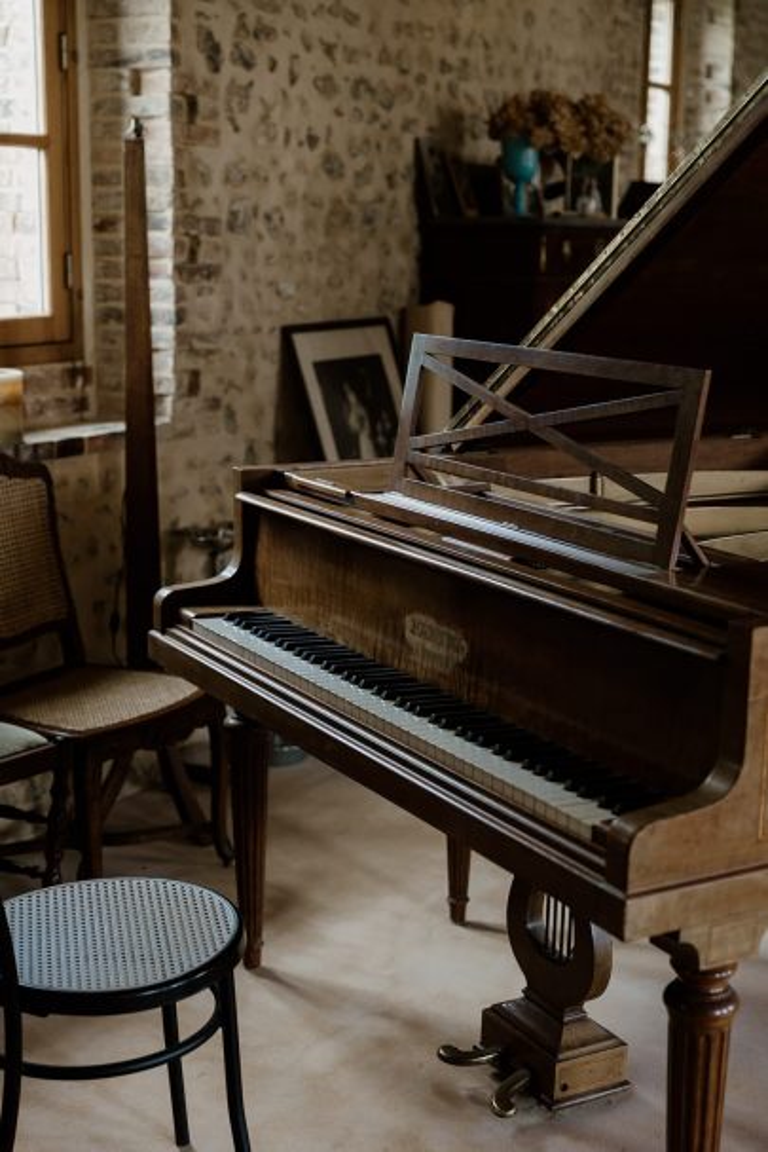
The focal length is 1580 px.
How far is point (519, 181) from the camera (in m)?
5.941
